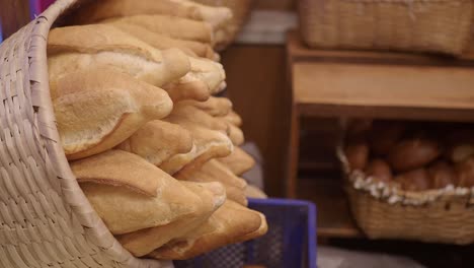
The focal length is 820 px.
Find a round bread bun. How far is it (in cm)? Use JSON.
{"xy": [413, 154], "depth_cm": 161.7}
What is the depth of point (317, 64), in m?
1.702
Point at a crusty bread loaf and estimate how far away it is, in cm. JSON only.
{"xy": [112, 55], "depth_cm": 96.4}
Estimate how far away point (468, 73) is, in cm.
164.7
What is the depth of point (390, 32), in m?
1.669
